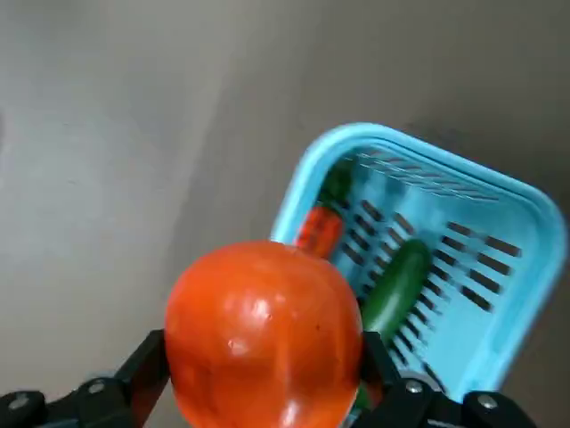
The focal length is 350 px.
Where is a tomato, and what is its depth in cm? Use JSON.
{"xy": [264, 329], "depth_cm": 11.4}
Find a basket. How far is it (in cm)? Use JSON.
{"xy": [493, 232], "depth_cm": 30.3}
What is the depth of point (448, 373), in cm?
29.7
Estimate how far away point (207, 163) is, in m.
0.39
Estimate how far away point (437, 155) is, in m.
0.24
